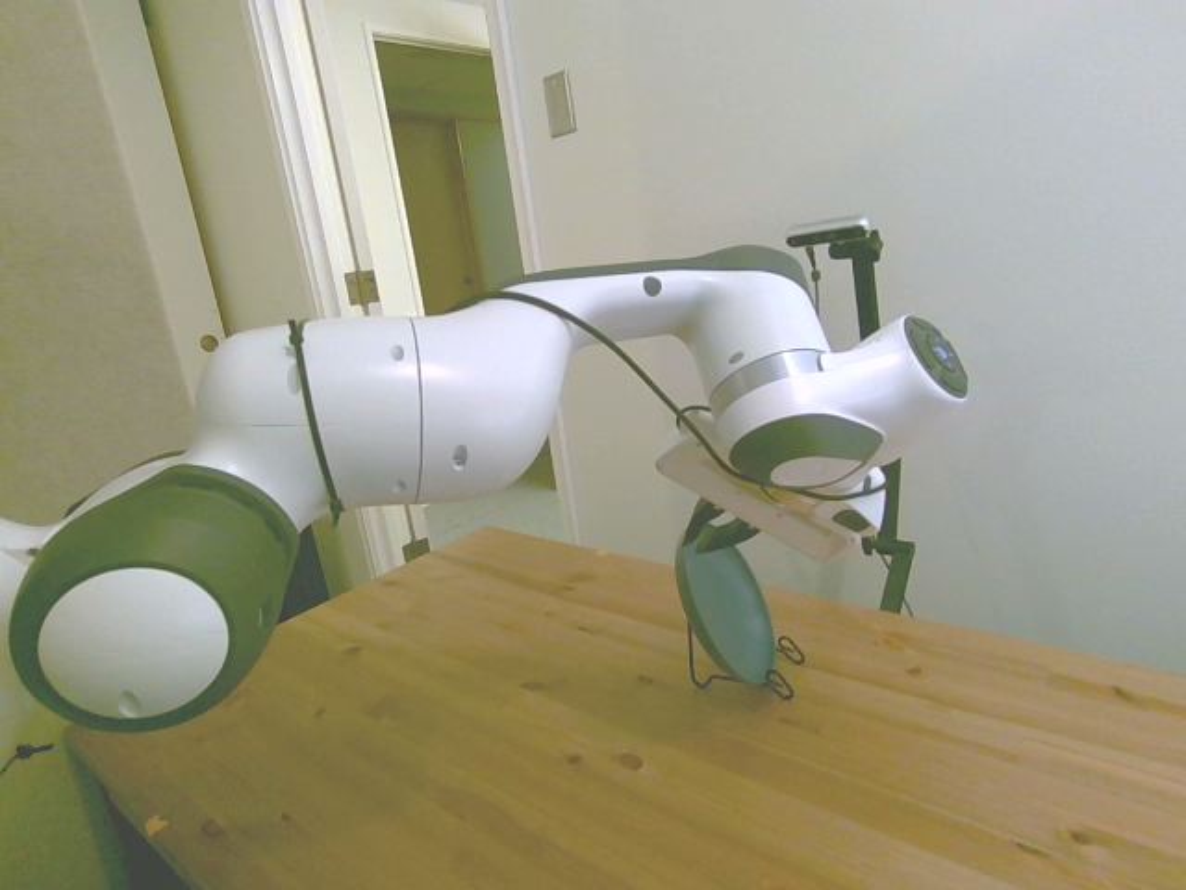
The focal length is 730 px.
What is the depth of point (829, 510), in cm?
60.4
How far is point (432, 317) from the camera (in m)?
0.41
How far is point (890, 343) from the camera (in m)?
0.49
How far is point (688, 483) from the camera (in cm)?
67.2
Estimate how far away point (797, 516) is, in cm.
65.8
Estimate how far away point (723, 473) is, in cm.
65.0
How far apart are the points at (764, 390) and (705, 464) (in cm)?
17.9
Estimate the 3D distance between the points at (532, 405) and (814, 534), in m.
0.37
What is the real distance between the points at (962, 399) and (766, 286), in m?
0.15
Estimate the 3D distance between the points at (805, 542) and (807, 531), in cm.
1.7
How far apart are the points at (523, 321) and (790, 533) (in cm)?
36.9
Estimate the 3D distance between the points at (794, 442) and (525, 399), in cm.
18.4
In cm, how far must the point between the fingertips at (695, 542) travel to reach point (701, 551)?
1.4
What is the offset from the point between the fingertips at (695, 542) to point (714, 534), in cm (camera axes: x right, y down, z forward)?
1.6, -1.1, -2.3
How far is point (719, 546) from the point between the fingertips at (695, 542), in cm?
3.6
